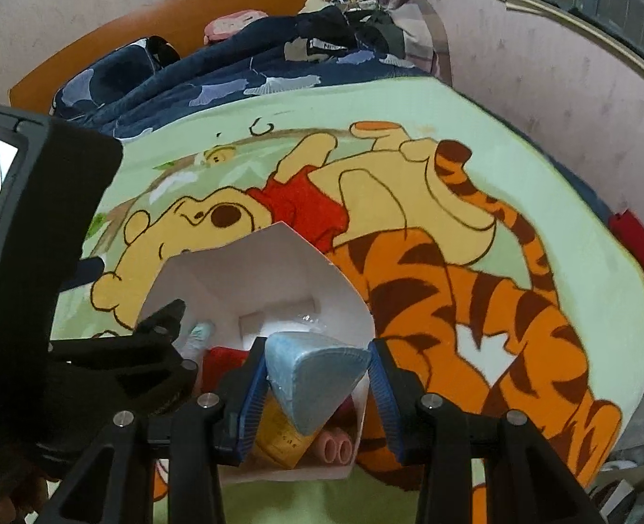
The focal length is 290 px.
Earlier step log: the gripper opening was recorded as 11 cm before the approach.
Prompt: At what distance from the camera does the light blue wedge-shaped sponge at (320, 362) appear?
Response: roughly 91 mm

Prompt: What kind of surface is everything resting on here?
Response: Everything is resting on a bed covered with a cartoon-print blanket.

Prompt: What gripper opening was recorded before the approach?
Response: The recorded gripper opening was 11 cm.

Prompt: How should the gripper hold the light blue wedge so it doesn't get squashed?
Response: Gently, with light pressure.

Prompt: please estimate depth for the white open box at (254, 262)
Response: roughly 266 mm

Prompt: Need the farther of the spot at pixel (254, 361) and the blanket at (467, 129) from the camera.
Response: the blanket at (467, 129)

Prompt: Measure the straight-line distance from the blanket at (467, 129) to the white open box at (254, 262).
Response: roughly 682 mm

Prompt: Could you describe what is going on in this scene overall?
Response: A black gripper with blue-tipped jaws is holding a light blue wedge over an open white box with several small items inside. The box sits on a bed covered by a colourful cartoon blanket showing a yellow bear in a red shirt and an orange striped tiger. Dark blue patterned bedding is bunched up near the wooden headboard.

